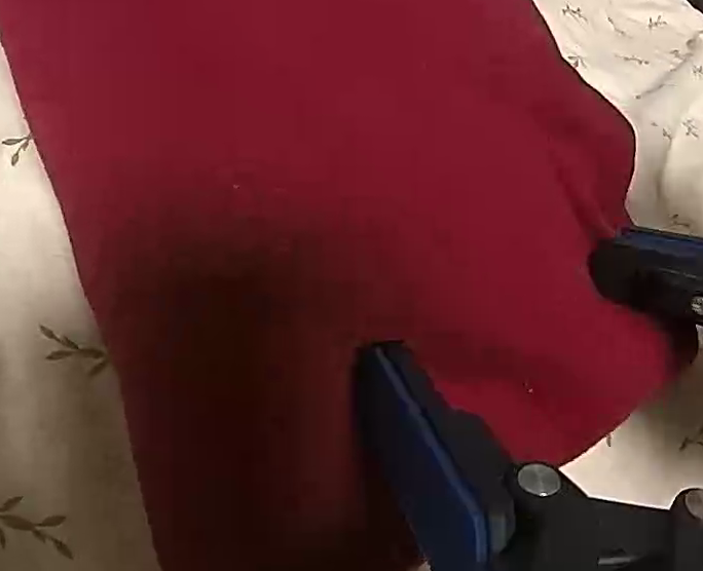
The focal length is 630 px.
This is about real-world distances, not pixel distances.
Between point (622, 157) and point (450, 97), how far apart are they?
0.255ft

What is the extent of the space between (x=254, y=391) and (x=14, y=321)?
0.059 metres

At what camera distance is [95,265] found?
4.99 inches

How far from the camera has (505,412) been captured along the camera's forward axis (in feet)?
0.485

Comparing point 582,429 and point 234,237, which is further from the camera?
point 582,429

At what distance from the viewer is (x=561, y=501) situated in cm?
8.4

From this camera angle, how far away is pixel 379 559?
12.3 centimetres

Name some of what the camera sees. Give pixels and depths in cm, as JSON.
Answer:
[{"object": "dark red garment", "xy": [290, 127], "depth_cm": 14.5}]

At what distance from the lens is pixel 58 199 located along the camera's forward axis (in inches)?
5.39

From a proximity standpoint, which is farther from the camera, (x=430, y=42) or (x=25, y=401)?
(x=430, y=42)

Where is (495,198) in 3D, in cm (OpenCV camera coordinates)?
(4.0, -2.2, 17.0)

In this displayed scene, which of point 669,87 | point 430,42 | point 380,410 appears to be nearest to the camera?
point 380,410

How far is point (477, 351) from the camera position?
14.9 cm

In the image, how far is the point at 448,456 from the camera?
3.70 inches

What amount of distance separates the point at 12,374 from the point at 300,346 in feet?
0.205

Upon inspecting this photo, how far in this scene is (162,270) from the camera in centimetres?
12.5

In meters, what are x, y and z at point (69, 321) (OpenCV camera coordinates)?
(-0.064, 0.010, 0.135)

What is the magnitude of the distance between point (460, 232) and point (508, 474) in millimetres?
79
